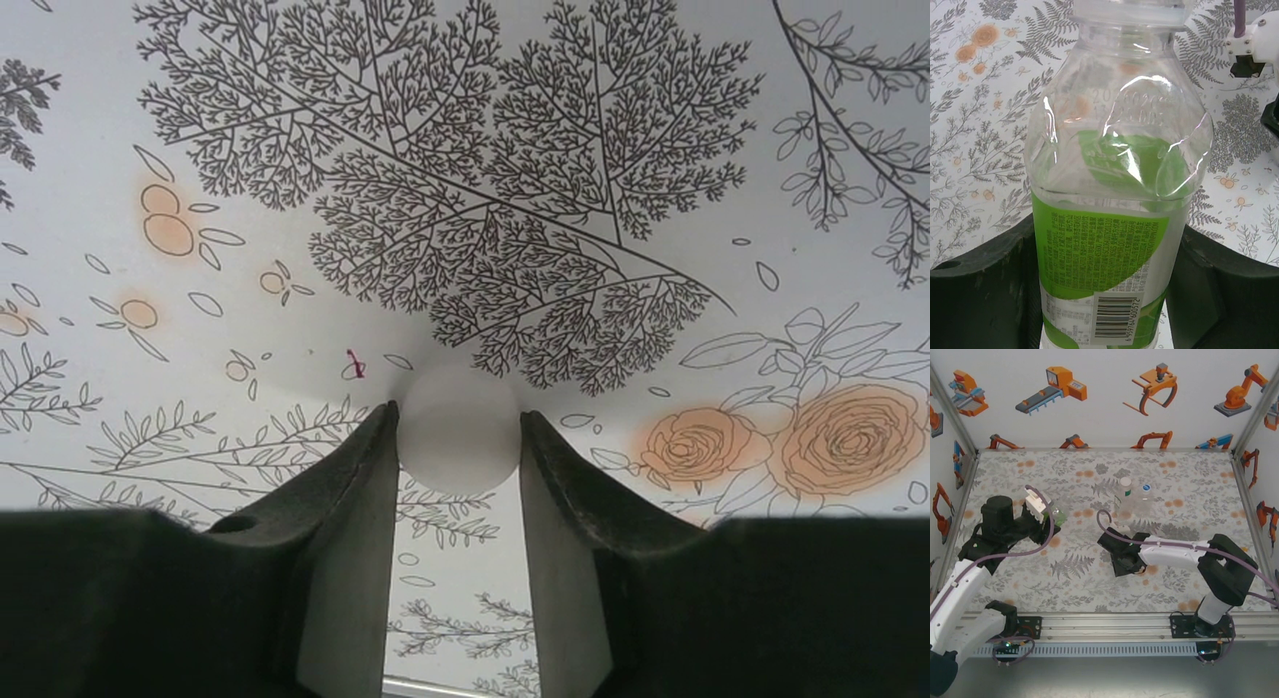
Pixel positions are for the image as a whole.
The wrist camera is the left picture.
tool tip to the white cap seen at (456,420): 13 millimeters.
